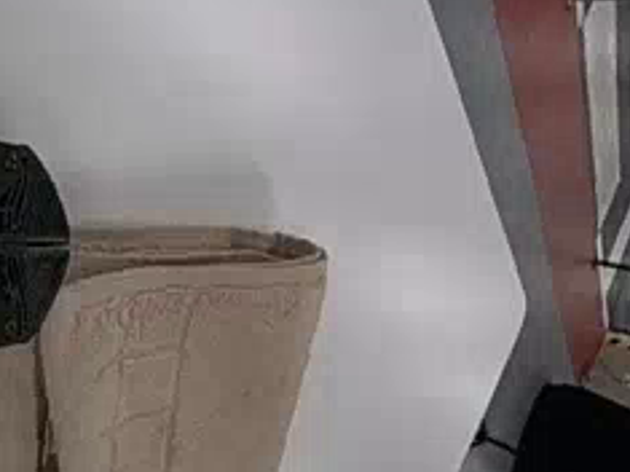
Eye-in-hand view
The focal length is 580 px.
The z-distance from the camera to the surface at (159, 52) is 24.6 cm.
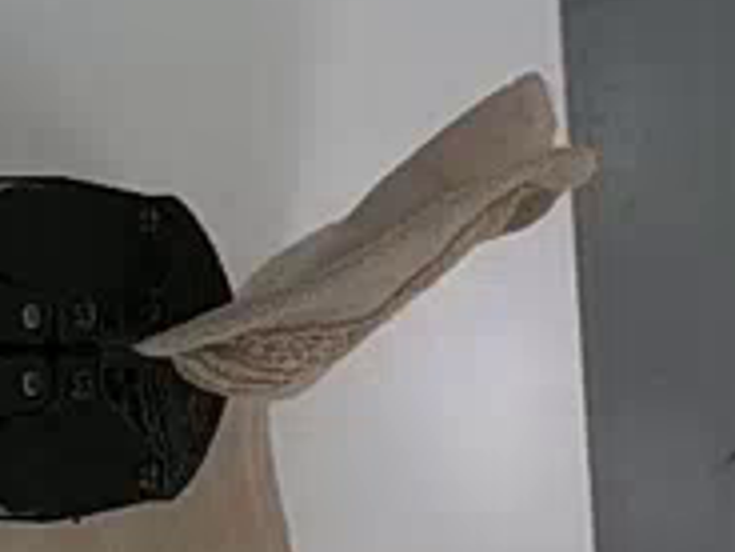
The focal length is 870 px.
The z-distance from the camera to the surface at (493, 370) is 53.1 cm.
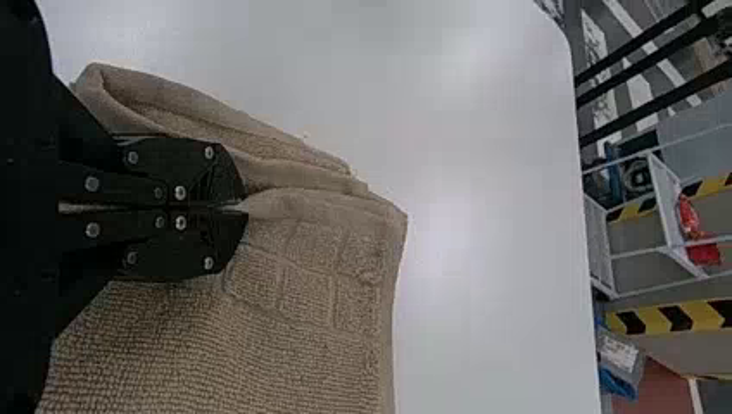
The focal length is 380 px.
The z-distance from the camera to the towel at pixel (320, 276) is 23.0 cm.
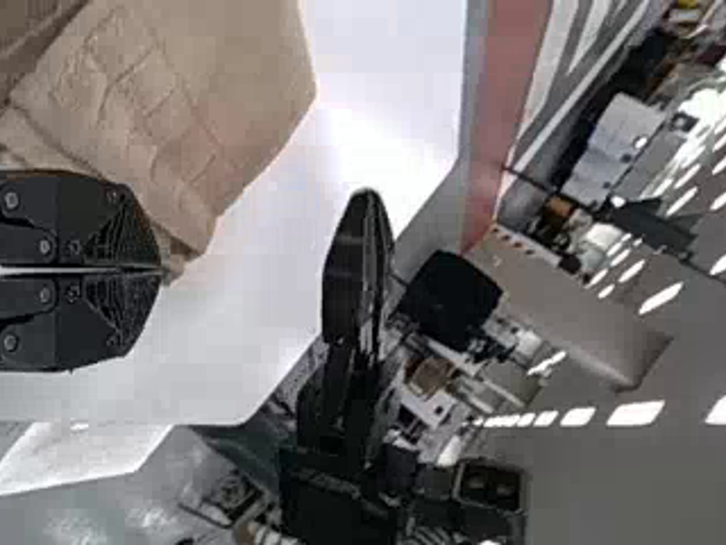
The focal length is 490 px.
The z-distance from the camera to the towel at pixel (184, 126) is 31.2 cm.
